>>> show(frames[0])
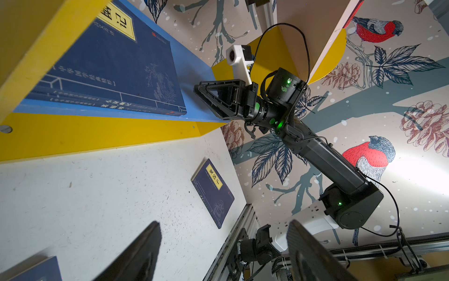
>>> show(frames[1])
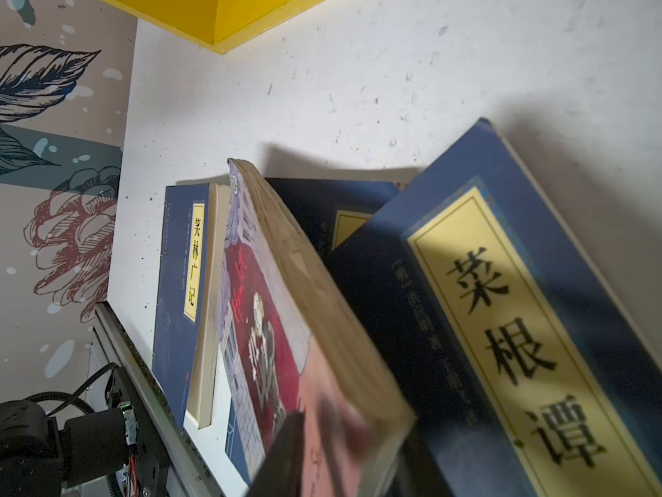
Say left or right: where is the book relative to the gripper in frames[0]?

Left.

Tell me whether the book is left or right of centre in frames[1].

Right.

